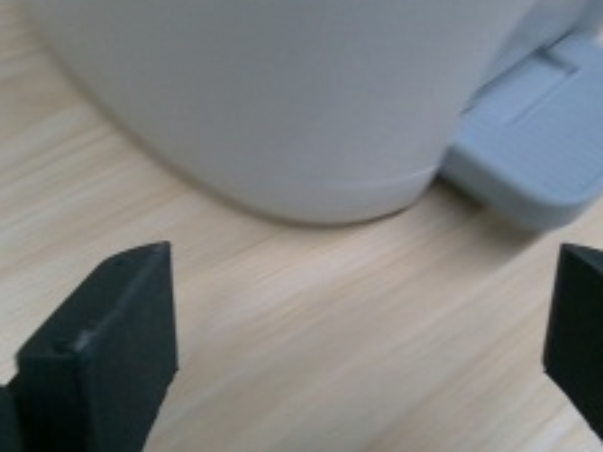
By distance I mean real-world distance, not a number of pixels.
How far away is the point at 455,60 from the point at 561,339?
5.7cm

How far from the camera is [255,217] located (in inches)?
6.45

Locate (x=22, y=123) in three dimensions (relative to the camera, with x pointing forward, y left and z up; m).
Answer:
(0.177, 0.083, 0.031)

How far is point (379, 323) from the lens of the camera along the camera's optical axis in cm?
14.8

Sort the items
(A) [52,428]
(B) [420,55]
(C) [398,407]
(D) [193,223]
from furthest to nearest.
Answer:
(D) [193,223], (C) [398,407], (B) [420,55], (A) [52,428]

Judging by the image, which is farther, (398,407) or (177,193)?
(177,193)

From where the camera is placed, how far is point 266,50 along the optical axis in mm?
120

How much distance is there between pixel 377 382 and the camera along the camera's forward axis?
13.9 cm

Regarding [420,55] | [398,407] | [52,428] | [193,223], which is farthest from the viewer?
[193,223]

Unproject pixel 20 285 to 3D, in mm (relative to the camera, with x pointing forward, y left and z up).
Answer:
(146, 70, -15)

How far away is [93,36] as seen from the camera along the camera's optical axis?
6.19 inches

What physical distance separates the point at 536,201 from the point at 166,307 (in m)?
0.093

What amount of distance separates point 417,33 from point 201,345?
0.279 feet

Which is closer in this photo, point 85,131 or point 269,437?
point 269,437

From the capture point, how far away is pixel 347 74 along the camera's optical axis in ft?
0.389

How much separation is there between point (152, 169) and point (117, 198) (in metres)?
0.014

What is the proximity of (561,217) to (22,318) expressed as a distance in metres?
0.133

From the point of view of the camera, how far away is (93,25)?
15.4 cm

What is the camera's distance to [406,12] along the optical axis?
0.108 m

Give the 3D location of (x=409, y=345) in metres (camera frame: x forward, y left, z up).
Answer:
(0.146, -0.027, -0.030)

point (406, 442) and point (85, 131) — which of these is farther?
point (85, 131)

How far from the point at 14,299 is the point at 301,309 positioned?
70 millimetres

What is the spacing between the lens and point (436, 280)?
157 mm
